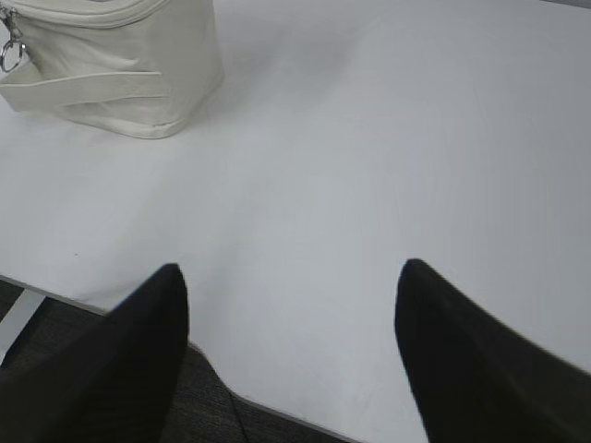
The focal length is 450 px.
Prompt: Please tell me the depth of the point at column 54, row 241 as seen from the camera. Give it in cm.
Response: From where the picture was taken, the point at column 54, row 241 is about 38.5 centimeters away.

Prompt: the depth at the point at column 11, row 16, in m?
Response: The depth of the point at column 11, row 16 is 0.397 meters.

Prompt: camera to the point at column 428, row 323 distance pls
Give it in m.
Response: The point at column 428, row 323 sits 0.097 meters from the camera.

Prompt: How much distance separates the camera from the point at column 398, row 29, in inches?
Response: The point at column 398, row 29 appears at a camera distance of 20.8 inches.

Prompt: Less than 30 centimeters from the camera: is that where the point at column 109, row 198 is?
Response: No.

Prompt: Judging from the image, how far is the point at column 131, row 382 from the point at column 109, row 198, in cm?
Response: The segment joining the point at column 131, row 382 and the point at column 109, row 198 has a length of 35.3 centimeters.

